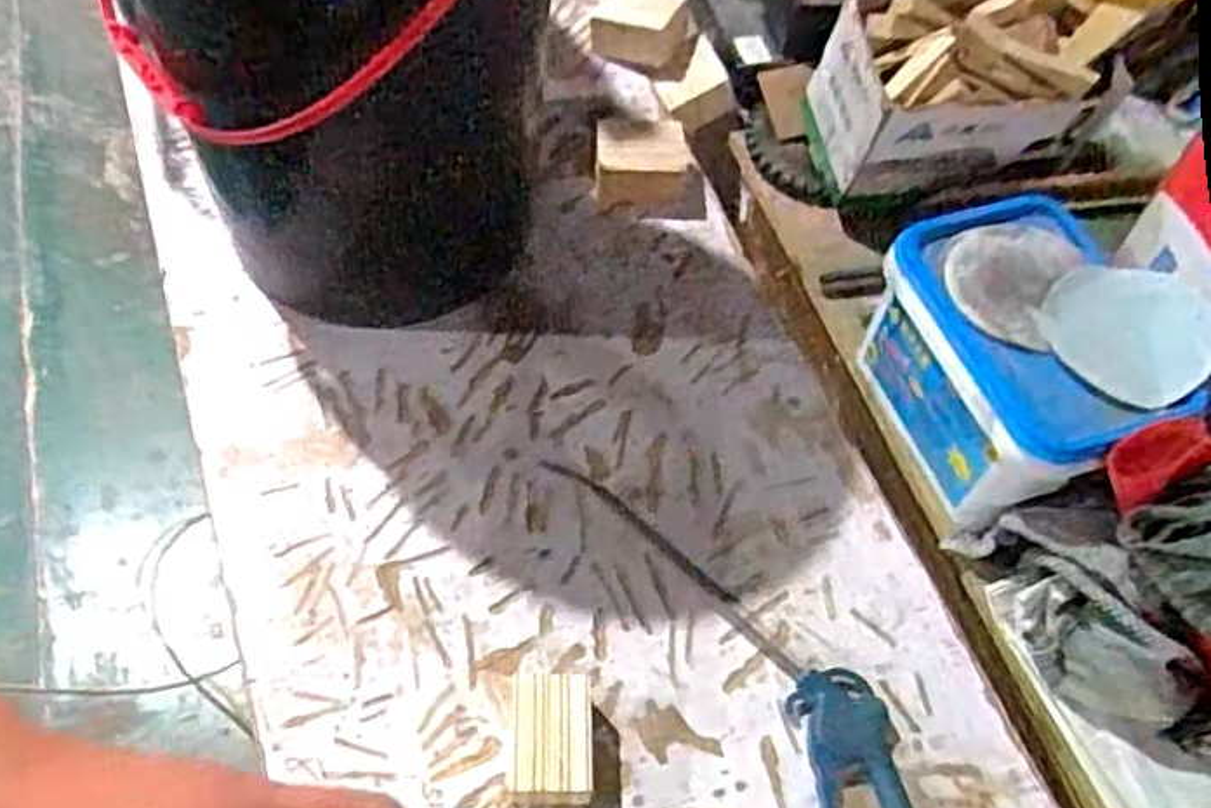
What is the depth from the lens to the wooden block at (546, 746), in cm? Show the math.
Edges: (551, 673), (551, 805)
True size across the view ≈ 9.3 cm
Apparent size = 805 − 673 = 132 px
Focal length ≈ 970 px
Distance = focal length × true size / apparent size = 970 × 9.3 / 132 = 68.3 cm
